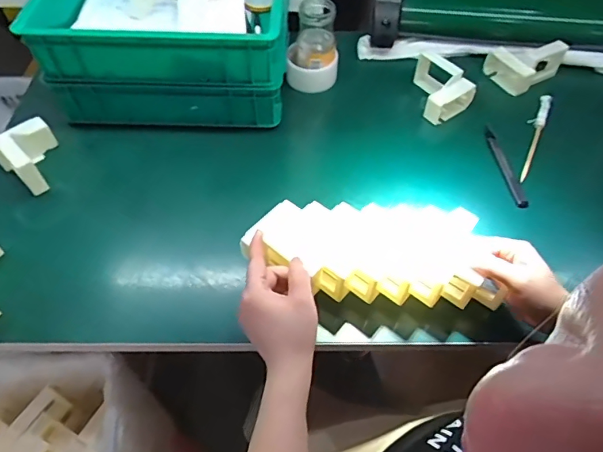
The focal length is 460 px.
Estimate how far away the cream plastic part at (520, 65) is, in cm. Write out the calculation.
Edge pixels: (482, 68), (563, 59)
Real size across the view ≈ 13.2 cm
Apparent size = √((563 - 482)² + (68 - 59)²) = 81 px
Depth = focal length × real size / apparent size = 460 × 13.2 / 81 = 75.0 cm
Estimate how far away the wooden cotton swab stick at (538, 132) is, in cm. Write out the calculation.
Edge pixels: (550, 95), (519, 182)
Real size across the view ≈ 13.7 cm
Apparent size = √((550 - 519)² + (182 - 95)²) = 92 px
Depth = focal length × real size / apparent size = 460 × 13.7 / 92 = 68.5 cm
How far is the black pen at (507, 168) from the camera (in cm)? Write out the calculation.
Edge pixels: (486, 126), (524, 208)
Real size across the view ≈ 12.8 cm
Apparent size = √((524 - 486)² + (208 - 126)²) = 90 px
Depth = focal length × real size / apparent size = 460 × 12.8 / 90 = 65.4 cm
